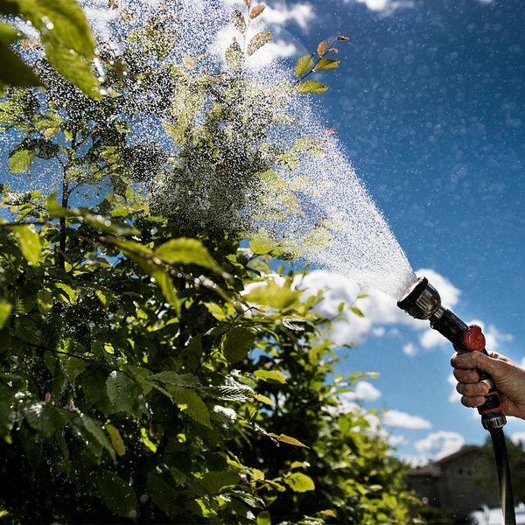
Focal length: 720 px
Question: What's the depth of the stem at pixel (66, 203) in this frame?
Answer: 1.9 m

